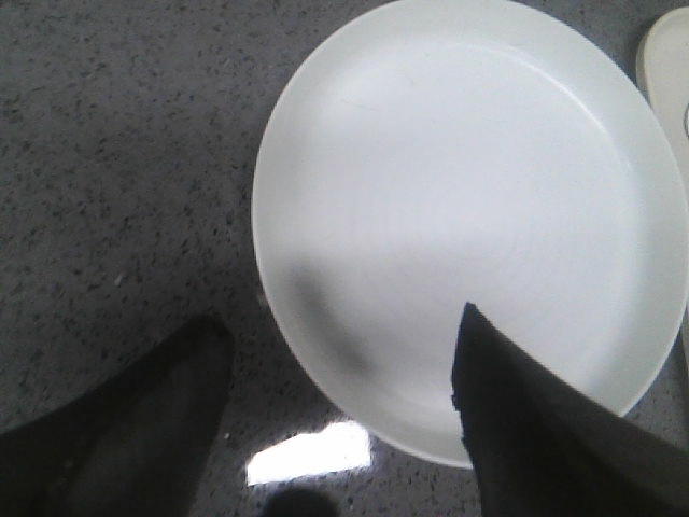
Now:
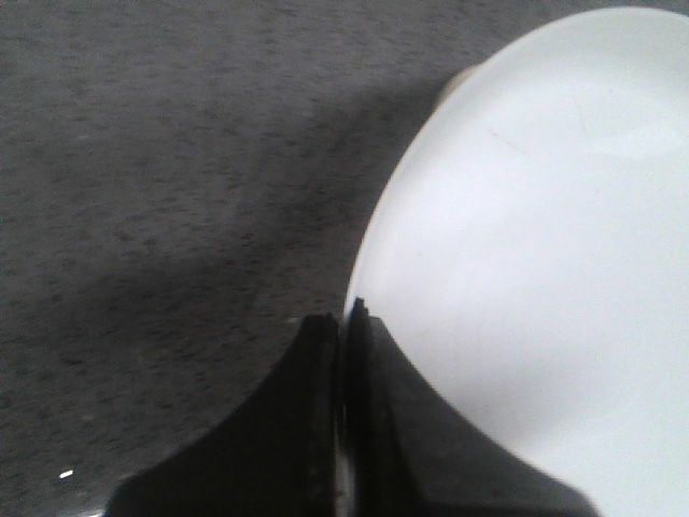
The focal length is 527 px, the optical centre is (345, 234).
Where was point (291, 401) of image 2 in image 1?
on the gripper
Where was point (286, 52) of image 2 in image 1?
out of view
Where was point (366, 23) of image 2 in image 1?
out of view
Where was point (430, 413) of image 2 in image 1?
on the gripper
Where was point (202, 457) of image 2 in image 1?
on the gripper
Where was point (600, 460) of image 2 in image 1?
out of view
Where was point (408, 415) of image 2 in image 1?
on the gripper
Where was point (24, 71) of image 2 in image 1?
out of view
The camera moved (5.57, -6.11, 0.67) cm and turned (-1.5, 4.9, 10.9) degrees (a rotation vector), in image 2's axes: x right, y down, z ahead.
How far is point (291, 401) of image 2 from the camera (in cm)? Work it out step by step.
Same point in image 1: it moves with the camera, so can't triangulate
Depth by eye ≈ 8.0 cm
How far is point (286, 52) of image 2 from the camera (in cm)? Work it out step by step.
Same point in image 1: out of view, so can't triangulate
Depth by eye ≈ 25.6 cm
